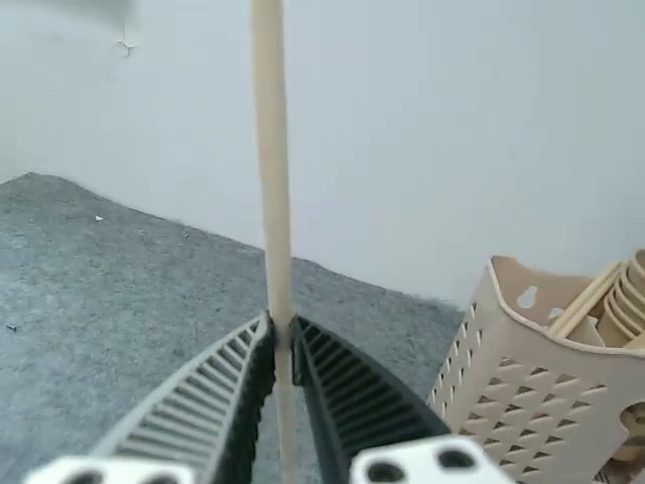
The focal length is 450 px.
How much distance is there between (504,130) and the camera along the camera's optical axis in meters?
0.443

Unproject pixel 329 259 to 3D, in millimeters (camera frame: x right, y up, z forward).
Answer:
(9, -18, 572)

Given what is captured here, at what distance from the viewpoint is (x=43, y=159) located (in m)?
0.655

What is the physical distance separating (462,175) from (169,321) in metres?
0.322

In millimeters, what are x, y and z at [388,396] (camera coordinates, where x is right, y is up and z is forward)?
(14, -31, 93)

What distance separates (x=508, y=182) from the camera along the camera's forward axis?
465 mm

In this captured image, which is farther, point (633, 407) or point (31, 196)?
point (31, 196)

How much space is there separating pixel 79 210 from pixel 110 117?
13.8 centimetres

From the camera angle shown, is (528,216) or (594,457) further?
(528,216)

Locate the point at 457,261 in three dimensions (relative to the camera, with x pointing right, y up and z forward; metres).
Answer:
(0.155, -0.019, 0.523)

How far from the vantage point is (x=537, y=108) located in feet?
1.396

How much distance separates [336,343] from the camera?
11.2 centimetres

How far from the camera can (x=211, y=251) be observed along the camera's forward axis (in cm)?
50.2

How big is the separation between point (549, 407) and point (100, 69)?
1.905ft

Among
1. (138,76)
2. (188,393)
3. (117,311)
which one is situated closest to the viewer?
(188,393)

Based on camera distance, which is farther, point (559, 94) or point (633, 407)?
point (559, 94)

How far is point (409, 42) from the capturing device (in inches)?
16.99

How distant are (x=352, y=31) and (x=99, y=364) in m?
0.368

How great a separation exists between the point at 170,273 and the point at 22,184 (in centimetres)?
24.5

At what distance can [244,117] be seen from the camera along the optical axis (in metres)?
0.521

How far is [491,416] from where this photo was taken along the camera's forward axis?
28.8 cm

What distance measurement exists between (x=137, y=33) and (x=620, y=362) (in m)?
0.541

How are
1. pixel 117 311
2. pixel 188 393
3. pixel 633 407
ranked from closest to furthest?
pixel 188 393 < pixel 633 407 < pixel 117 311
